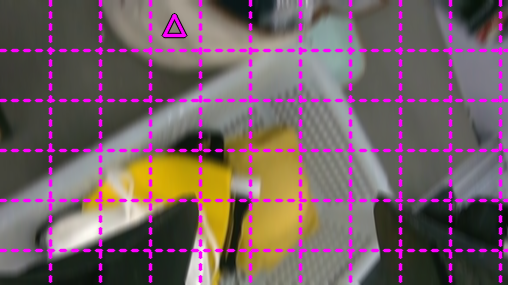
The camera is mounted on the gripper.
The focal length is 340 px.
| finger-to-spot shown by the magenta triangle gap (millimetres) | 205 |
